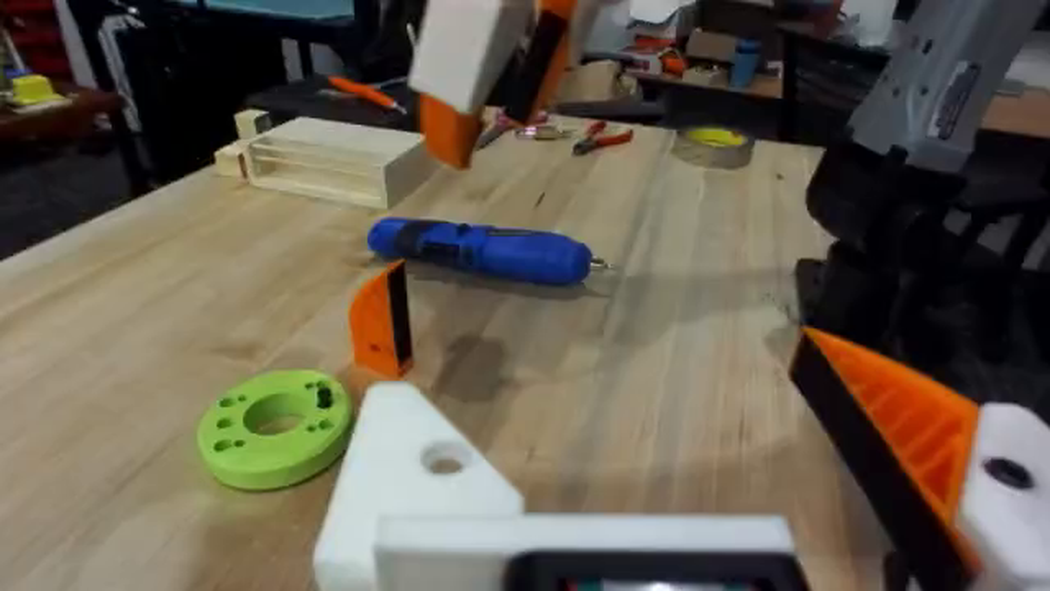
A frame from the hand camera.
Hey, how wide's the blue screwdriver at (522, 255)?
Width-wise, the blue screwdriver at (522, 255) comes in at 4.1 cm.

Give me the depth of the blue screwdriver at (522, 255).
From the viewpoint of this photo, the blue screwdriver at (522, 255) is 51.2 cm away.

